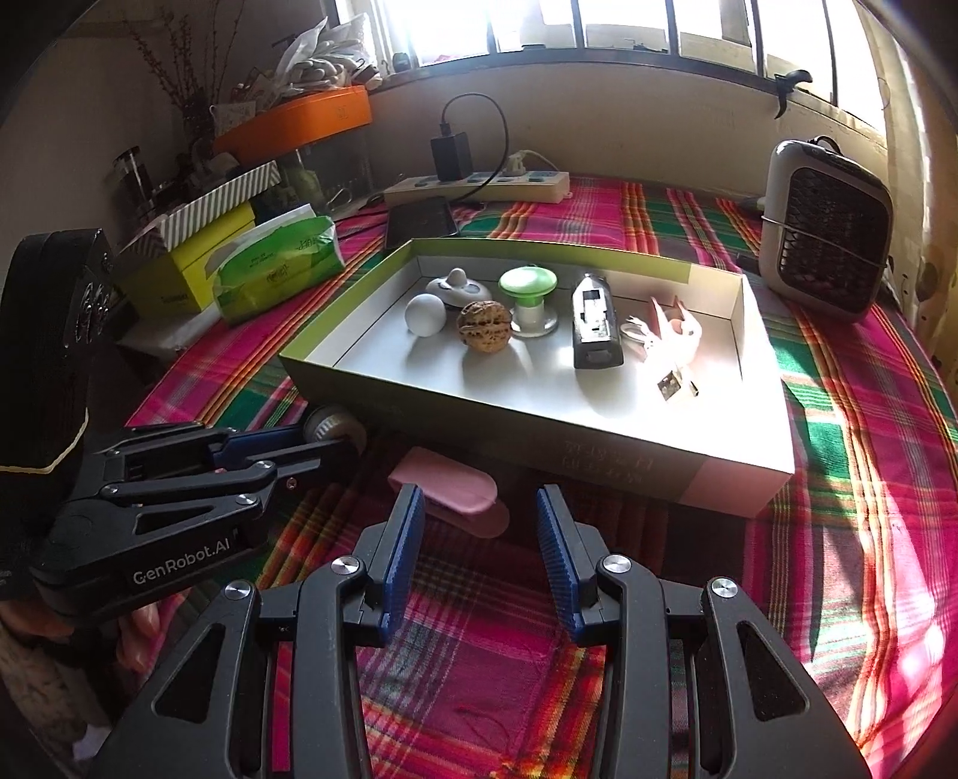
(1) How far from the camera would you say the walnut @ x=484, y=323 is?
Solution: About 19.2 centimetres
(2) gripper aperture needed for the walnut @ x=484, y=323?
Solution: About 2.9 centimetres
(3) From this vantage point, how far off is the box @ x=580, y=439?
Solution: About 12.5 centimetres
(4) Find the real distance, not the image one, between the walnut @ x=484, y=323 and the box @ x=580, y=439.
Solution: About 9.3 centimetres
